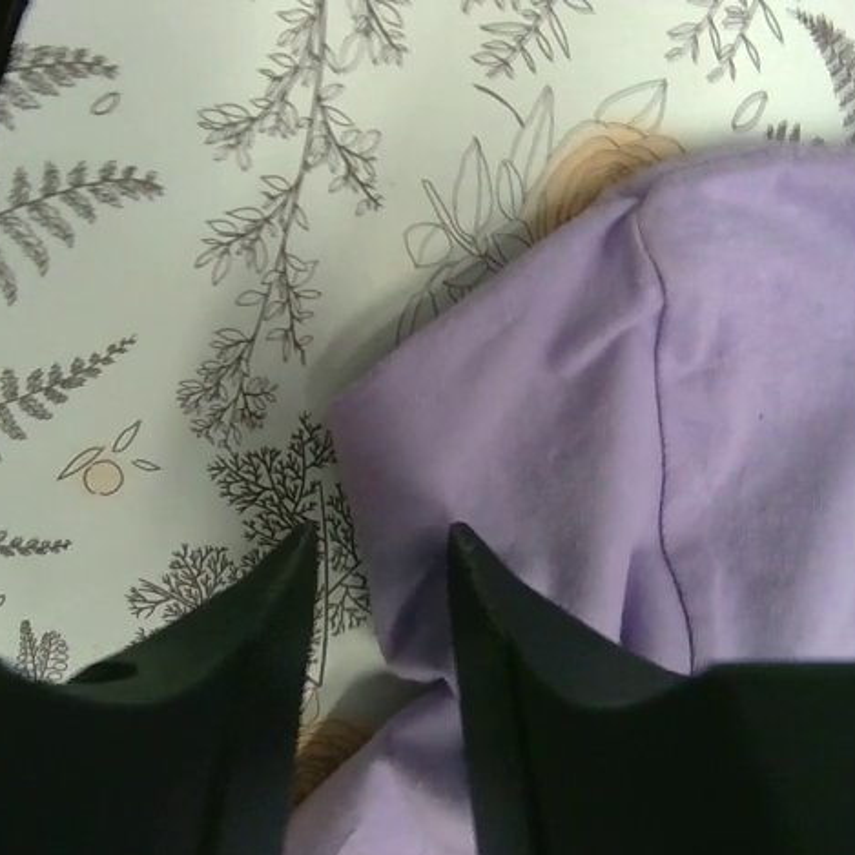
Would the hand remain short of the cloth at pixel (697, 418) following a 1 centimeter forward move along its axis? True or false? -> True.
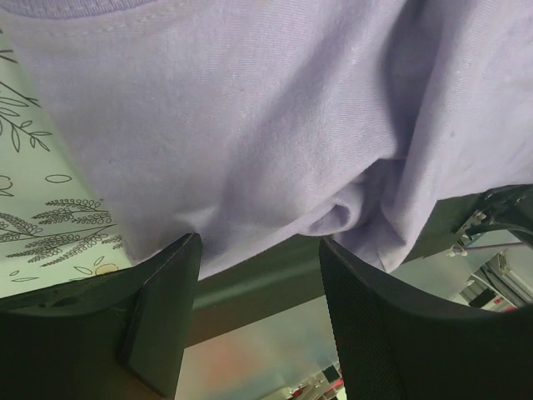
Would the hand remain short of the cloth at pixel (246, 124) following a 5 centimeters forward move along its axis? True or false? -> False.
